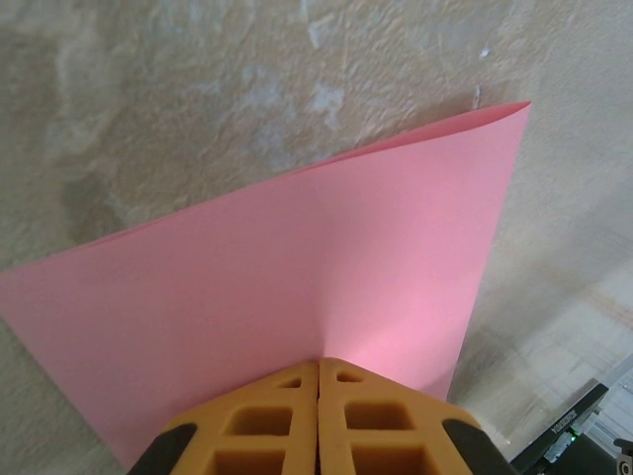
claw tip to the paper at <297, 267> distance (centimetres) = 3.7
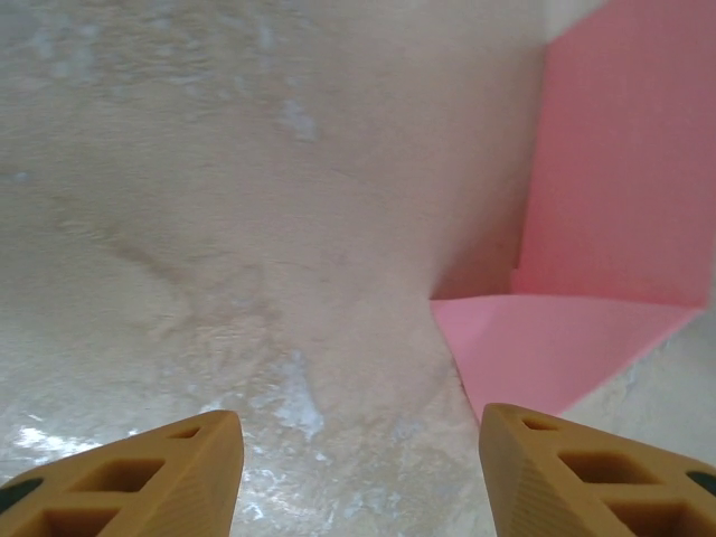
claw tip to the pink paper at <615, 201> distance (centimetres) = 12.0
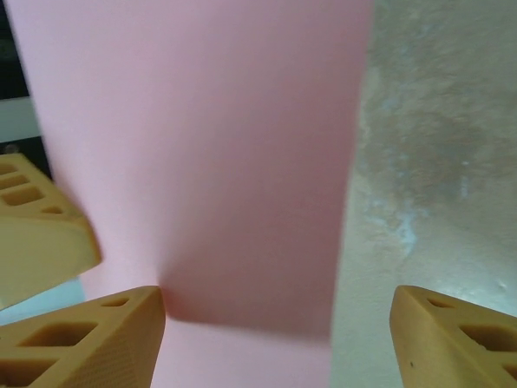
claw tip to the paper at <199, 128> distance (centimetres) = 5.1
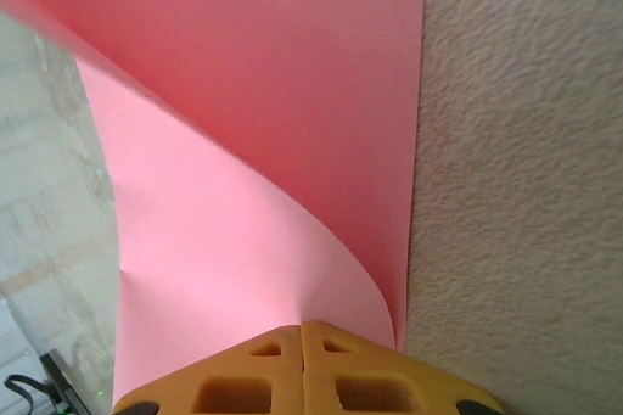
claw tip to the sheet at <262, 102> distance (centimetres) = 5.0
